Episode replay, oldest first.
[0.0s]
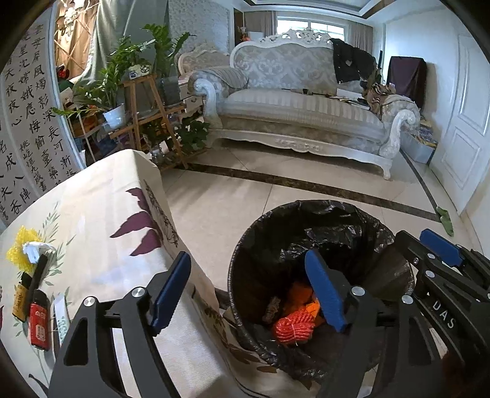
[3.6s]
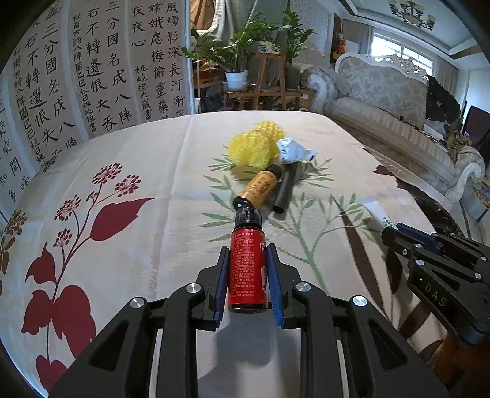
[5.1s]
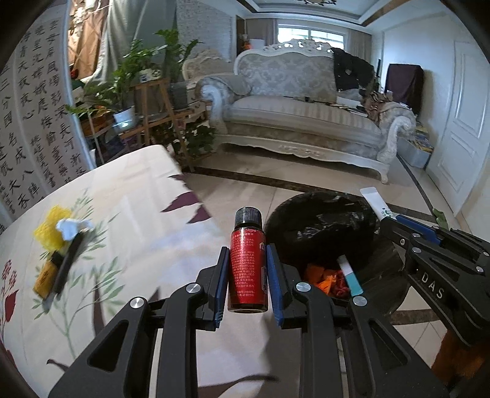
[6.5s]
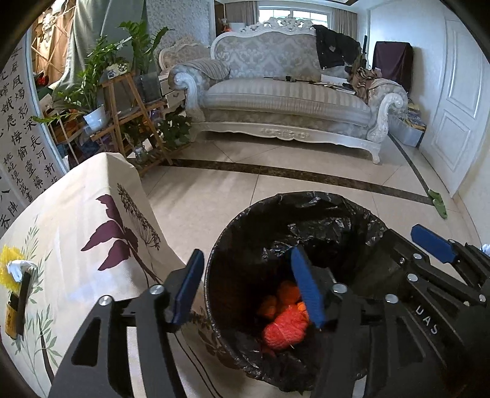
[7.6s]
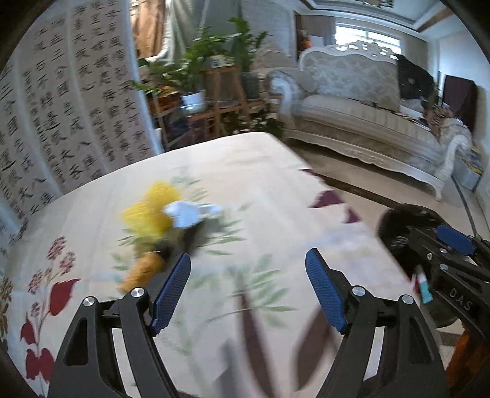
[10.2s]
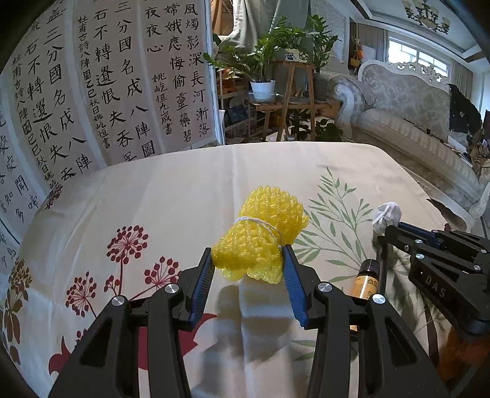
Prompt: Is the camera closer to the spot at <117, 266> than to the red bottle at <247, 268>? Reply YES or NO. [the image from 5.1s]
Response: NO

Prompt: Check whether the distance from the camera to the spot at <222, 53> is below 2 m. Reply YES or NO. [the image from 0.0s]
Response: NO

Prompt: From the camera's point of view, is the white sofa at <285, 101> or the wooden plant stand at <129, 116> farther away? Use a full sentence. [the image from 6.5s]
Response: In terms of distance to the camera, between the wooden plant stand at <129, 116> and the white sofa at <285, 101> the larger belongs to the white sofa.

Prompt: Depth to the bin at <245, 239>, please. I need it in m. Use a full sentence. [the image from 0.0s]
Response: The bin at <245, 239> has a depth from the camera of 0.256 m.

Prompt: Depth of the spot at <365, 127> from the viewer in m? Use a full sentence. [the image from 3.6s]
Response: The distance from the camera to the spot at <365, 127> is 1.187 m.

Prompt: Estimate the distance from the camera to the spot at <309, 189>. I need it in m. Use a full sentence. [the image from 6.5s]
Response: The z-distance from the camera to the spot at <309, 189> is 1.102 m.

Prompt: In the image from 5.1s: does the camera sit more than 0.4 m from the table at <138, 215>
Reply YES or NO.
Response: NO

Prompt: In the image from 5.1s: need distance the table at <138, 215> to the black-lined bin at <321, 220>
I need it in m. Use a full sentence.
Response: The table at <138, 215> and the black-lined bin at <321, 220> sit about 0.309 m from each other.

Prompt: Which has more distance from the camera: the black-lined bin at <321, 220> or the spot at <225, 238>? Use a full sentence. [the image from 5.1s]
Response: Given the spot at <225, 238> and the black-lined bin at <321, 220>, the farther one from the lens is the black-lined bin at <321, 220>.

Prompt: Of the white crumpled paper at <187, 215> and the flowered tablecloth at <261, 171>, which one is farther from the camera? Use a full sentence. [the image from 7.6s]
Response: When the flowered tablecloth at <261, 171> and the white crumpled paper at <187, 215> are compared by camera distance, the farther is the flowered tablecloth.

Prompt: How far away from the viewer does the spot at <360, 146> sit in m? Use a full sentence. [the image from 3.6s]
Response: The picture puts the spot at <360, 146> at a depth of 0.304 m.

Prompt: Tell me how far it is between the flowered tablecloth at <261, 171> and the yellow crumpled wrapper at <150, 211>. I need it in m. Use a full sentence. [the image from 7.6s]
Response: Measured point to point, the flowered tablecloth at <261, 171> and the yellow crumpled wrapper at <150, 211> are 0.170 m apart.

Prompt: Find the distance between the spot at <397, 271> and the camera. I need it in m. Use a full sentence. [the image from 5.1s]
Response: The camera's distance to the spot at <397, 271> comes out to 0.237 m.

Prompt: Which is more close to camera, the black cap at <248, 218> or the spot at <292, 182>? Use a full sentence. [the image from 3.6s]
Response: Of the black cap at <248, 218> and the spot at <292, 182>, the camera is closer to the black cap at <248, 218>.

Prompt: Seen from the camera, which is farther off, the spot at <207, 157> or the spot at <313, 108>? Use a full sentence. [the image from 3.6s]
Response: Depth comparison of the spot at <207, 157> and the spot at <313, 108>: the farther is the spot at <313, 108>.

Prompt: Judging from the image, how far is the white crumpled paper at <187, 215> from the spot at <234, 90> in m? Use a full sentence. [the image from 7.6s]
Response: The straight-line distance between the white crumpled paper at <187, 215> and the spot at <234, 90> is 1.175 m.

